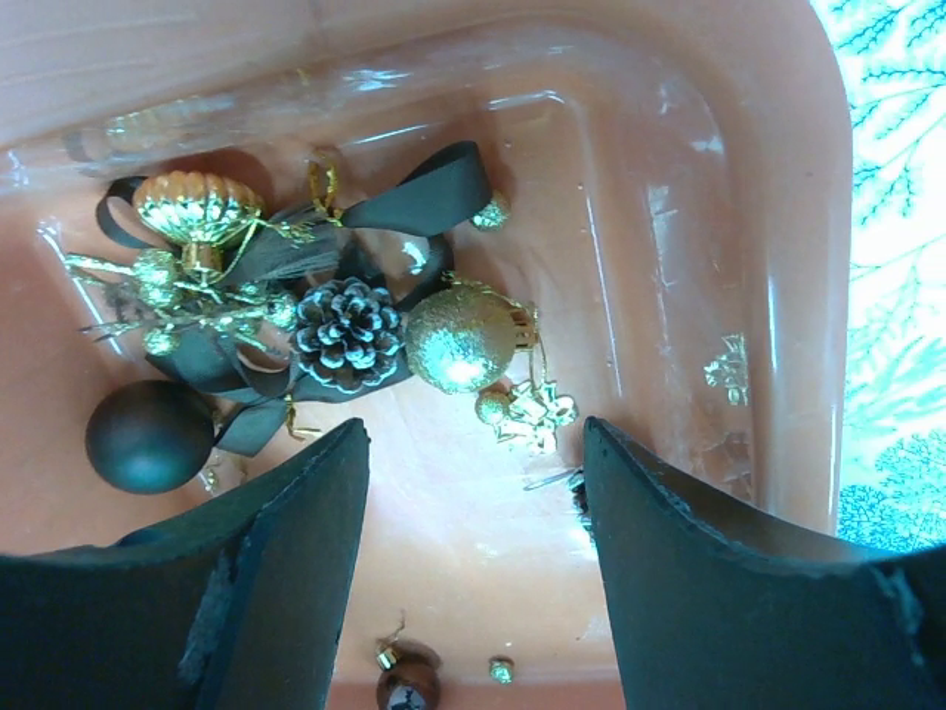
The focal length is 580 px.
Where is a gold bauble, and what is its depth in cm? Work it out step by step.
Location: (461, 333)
Edge pixels: (411, 313), (509, 362)
Span in pixels = sqrt((509 - 411)**2 + (362 - 313)**2) = 110 px
Actual span ~ 3.8 cm
Depth = focal length * actual span / span in pixels = 580 * 3.8 / 110 = 20.0 cm
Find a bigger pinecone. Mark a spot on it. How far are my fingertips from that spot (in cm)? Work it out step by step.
Where the fingertips would meet: pixel (471, 437), depth ~ 14.9 cm
Bigger pinecone: pixel (349, 340), depth ~ 20.2 cm
Ahead = object depth - fingertip depth = 20.2 - 14.9 = 5.3 cm
Right of the fingertips ~ -4.3 cm
Down from the fingertips ~ -2.6 cm
Total distance = sqrt(ahead**2 + right**2 + down**2) = sqrt(5.3**2 + (-4.3)**2 + (-2.6)**2) = 7.3 cm
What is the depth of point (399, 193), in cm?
18.5
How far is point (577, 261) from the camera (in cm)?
21.2
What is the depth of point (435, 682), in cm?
33.2
